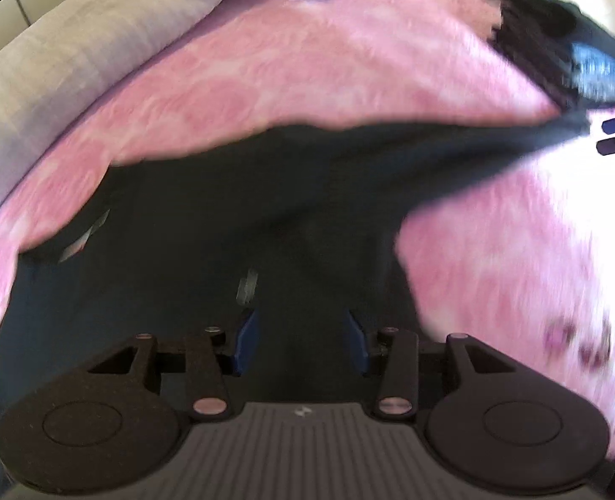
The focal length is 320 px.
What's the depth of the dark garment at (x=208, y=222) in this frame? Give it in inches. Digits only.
10.5
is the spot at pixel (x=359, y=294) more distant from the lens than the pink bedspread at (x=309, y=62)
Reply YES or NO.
NO
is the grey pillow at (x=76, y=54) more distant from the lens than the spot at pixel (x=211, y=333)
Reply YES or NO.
YES
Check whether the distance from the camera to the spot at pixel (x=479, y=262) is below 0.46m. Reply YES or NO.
YES
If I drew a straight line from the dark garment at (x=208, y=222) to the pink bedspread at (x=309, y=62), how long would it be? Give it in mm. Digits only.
257
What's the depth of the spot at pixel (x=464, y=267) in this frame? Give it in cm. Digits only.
24.5
